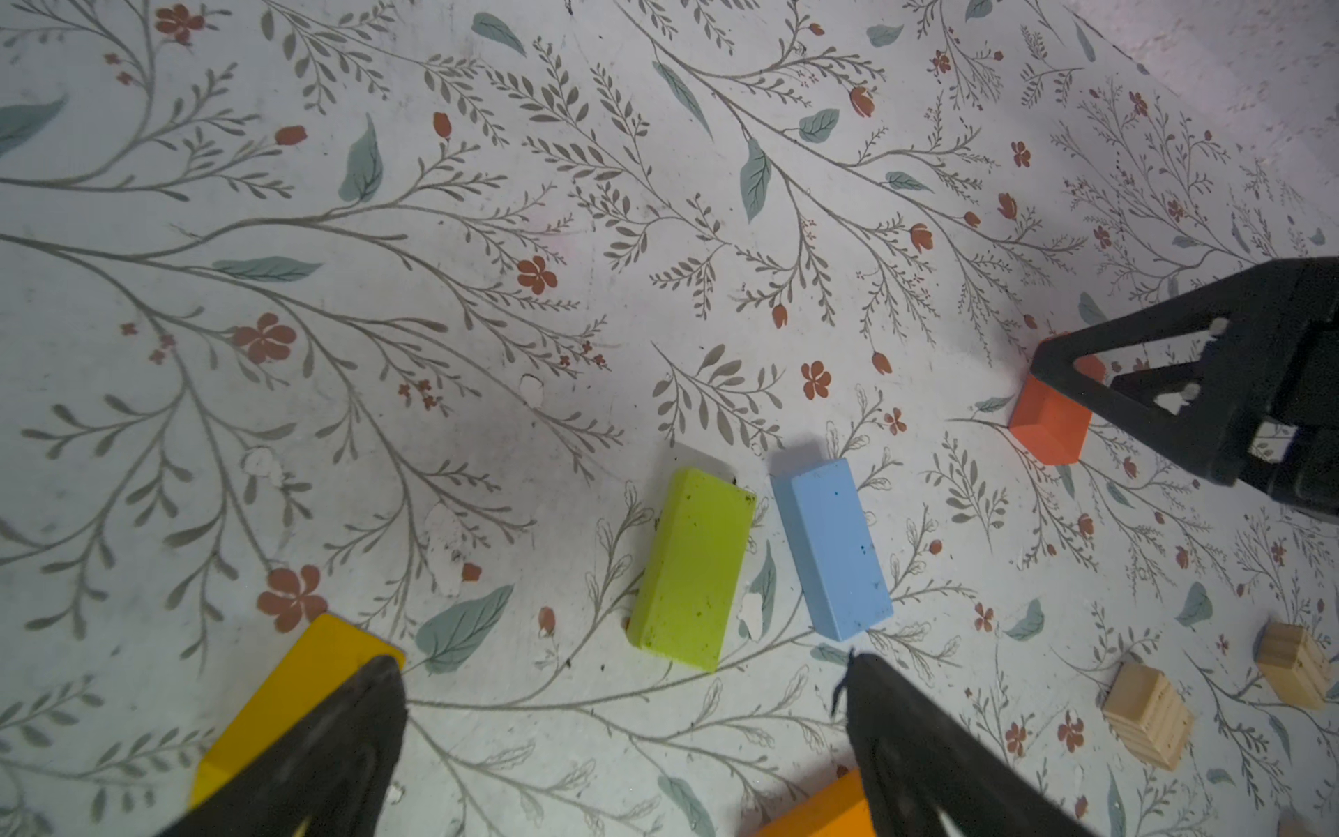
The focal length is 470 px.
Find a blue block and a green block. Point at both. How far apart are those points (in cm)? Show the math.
Blue block: at (820, 510), depth ≈ 18.5 cm
Green block: at (685, 597), depth ≈ 16.3 cm
Gap in the image plane ≈ 6.0 cm
Depth gap = 18.5 - 16.3 = 2.2 cm
Distance = √(gap in the image plane² + depth gap²) = √(6.0² + 2.2²) = 6.4 cm
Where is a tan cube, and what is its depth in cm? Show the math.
Pixel: (1146, 713)
Edges: (1132, 753), (1167, 678)
Apparent size = √((1167 - 1132)² + (753 - 678)²) = 83 px
True size ≈ 3.7 cm
Distance from the camera = focal length · true size / apparent size = 470 · 3.7 / 83 = 21.0 cm
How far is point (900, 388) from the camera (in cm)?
22.6
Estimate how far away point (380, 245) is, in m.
0.166
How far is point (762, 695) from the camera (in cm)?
18.0
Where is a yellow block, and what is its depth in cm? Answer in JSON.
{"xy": [332, 649], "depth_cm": 13.7}
